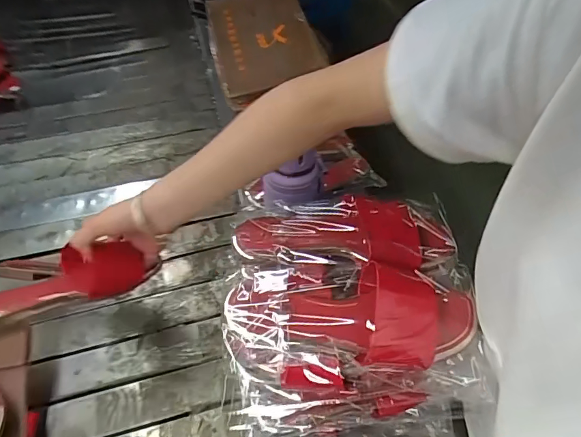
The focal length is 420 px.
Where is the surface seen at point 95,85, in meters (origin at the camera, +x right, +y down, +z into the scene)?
(-0.530, -0.363, 1.142)

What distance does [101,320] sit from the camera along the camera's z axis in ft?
2.18

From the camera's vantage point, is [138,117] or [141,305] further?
[138,117]

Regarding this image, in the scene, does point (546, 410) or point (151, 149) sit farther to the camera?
point (151, 149)

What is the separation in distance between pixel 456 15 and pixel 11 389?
638 millimetres

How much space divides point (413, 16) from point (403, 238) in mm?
213

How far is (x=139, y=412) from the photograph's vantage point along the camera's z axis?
1.900 feet

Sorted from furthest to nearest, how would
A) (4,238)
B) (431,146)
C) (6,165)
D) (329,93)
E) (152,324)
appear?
(6,165) > (4,238) > (152,324) > (329,93) > (431,146)

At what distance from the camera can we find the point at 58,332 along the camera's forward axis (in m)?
0.66

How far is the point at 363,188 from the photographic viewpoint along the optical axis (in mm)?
763

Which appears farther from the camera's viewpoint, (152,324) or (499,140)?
(152,324)

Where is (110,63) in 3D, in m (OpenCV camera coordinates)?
(-0.518, -0.445, 1.207)

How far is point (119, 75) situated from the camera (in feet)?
3.72

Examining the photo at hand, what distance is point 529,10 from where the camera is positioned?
200 millimetres

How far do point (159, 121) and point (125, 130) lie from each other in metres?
0.08

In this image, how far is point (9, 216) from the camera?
80.7 cm

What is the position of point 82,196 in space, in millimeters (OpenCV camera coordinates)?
(-413, -44, 831)

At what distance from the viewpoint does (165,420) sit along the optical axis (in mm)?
575

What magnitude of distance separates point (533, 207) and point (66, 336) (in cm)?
67.2

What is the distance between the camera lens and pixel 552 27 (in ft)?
0.64

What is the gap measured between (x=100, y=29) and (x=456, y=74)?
1.51m

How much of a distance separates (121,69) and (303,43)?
1.826 feet

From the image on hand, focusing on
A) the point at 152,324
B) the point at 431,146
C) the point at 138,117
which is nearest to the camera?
the point at 431,146
